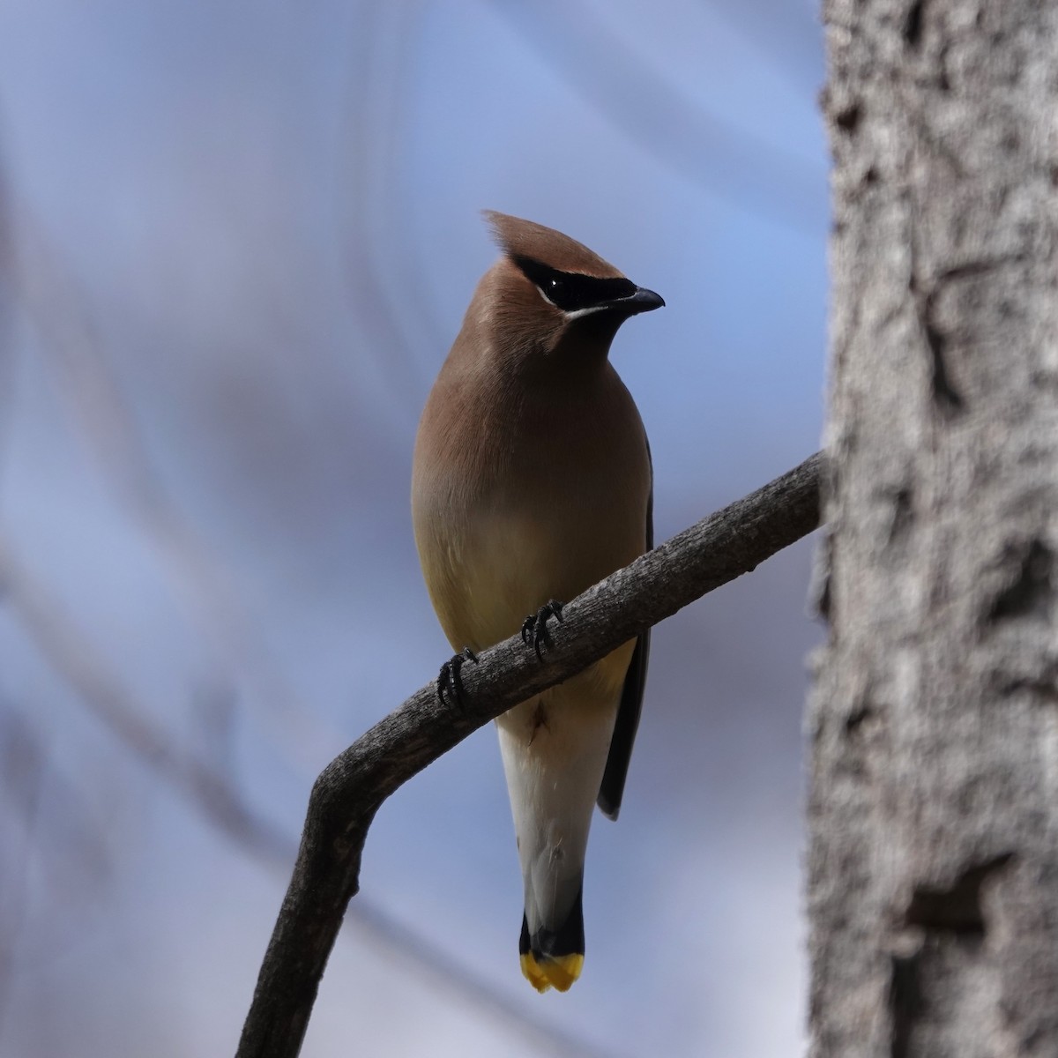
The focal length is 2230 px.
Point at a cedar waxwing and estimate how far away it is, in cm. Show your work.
Position in the image: (539, 545)
Edges: (528, 222), (560, 989)
Size in pixels = sqrt((560 - 528)**2 + (989 - 222)**2) = 768 px
Real size ~ 15.2 cm
Distance from the camera = focal length * real size / size in pixels = 2230 * 15.2 / 768 = 44.1 cm
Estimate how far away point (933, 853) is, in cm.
24.8
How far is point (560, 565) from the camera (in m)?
0.431
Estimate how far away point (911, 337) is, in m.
0.261
